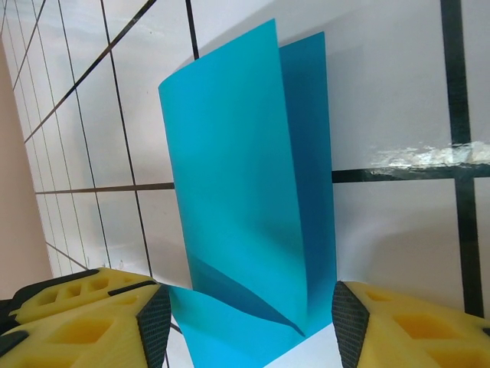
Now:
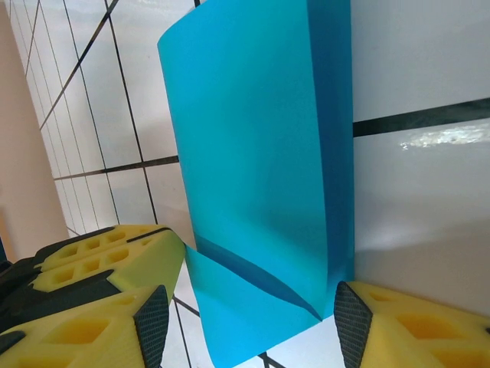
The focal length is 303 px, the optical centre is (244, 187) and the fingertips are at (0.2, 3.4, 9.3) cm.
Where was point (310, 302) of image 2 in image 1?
[293, 319]
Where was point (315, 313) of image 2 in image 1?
[299, 330]
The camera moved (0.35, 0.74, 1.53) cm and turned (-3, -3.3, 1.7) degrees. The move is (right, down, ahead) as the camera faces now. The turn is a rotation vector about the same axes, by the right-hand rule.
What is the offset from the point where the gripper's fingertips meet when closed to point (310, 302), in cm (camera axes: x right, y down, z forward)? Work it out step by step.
Match in image 1: (293, 319)
Lens distortion: small
Corrected for the turn = (293, 319) rotated by (3, 3.3, -1.7) degrees = (314, 300)
Shift in x = 314 - 310 = 4 px, too small to triangulate
Depth ≈ 9.8 cm
Right of the camera = (x - centre x) · depth / focal length = (310 - 244) · 9.8 / 303 = 2.1 cm
Down from the camera = (y - centre y) · depth / focal length = (302 - 187) · 9.8 / 303 = 3.7 cm
Offset = (right, down, depth) - fingertips = (2.1, 3.7, 9.8) - (0.2, 3.4, 9.3) = (1.9, 0.3, 0.5) cm
Between the fingers? yes
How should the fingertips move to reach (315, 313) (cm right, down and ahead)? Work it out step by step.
Match in image 1: (299, 330)
Lens distortion: small
Corrected for the turn = (299, 330) rotated by (3, 3.3, -1.7) degrees = (320, 311)
Shift in x = 320 - 315 = 5 px, too small to triangulate
Depth ≈ 9.8 cm
Right of the camera = (x - centre x) · depth / focal length = (315 - 244) · 9.8 / 303 = 2.3 cm
Down from the camera = (y - centre y) · depth / focal length = (313 - 187) · 9.8 / 303 = 4.1 cm
Offset = (right, down, depth) - fingertips = (2.3, 4.1, 9.8) - (0.2, 3.4, 9.3) = (2.1, 0.7, 0.5) cm
Between the fingers? maybe
